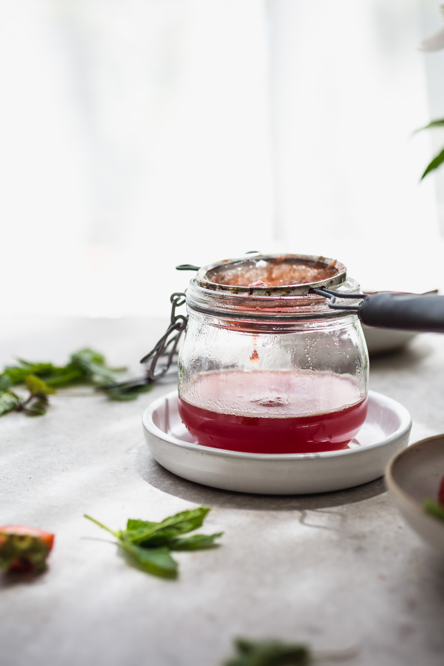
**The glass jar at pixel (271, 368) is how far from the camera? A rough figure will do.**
0.58 m

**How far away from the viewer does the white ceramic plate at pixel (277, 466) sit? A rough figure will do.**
0.53 m

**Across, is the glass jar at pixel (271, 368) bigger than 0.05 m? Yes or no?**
yes

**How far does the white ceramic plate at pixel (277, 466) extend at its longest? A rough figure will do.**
0.14 m

